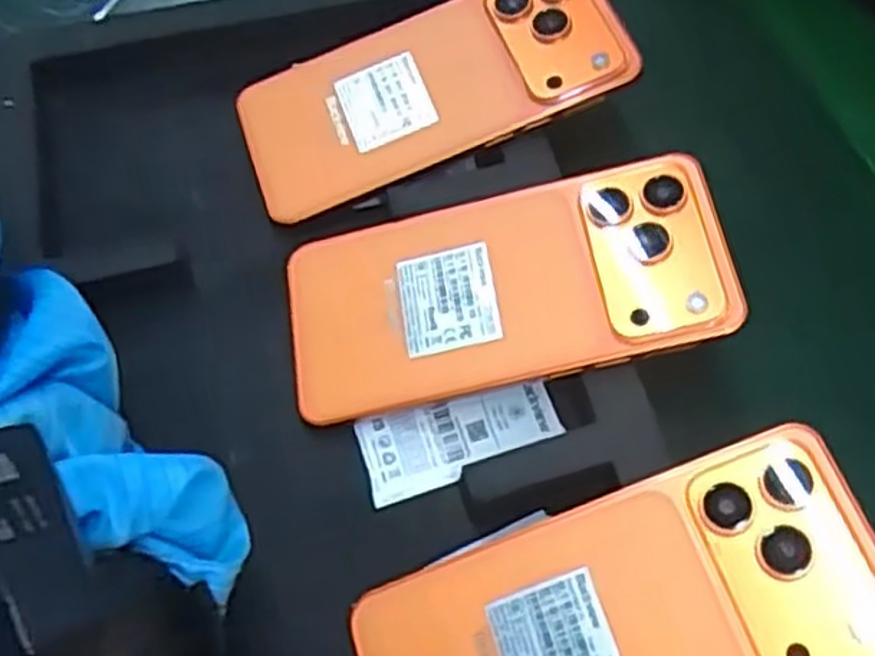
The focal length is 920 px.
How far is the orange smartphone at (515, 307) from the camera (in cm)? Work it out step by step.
Edge pixels: (291, 348), (727, 240)
Physical size across the line of sight ≈ 16.8 cm
Apparent size = √((727 − 291)² + (348 − 240)²) = 449 px
Distance from the camera = focal length × physical size ÷ apparent size = 920 × 16.8 ÷ 449 = 34.4 cm
